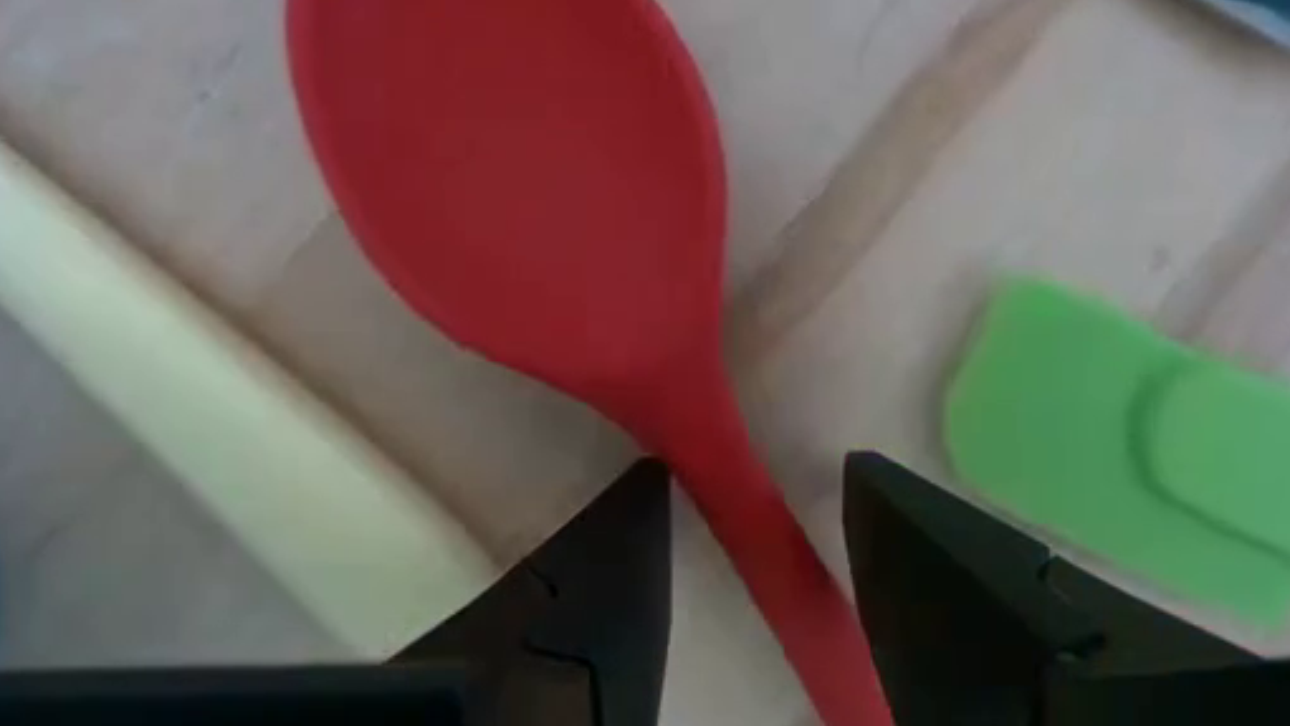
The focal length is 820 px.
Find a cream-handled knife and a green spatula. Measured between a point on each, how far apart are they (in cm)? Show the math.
Cream-handled knife: at (137, 383), depth ≈ 9.3 cm
Green spatula: at (1162, 446), depth ≈ 11.1 cm
Difference across the image ≈ 12.8 cm
Depth difference = 11.1 − 9.3 = 1.8 cm
Distance = √(difference across the image² + depth difference²) = √(12.8² + 1.8²) = 12.9 cm
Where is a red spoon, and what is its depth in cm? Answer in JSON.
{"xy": [502, 155], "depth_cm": 9.8}
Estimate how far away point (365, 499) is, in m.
0.098
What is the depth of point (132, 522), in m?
0.106
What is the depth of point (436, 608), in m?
0.100
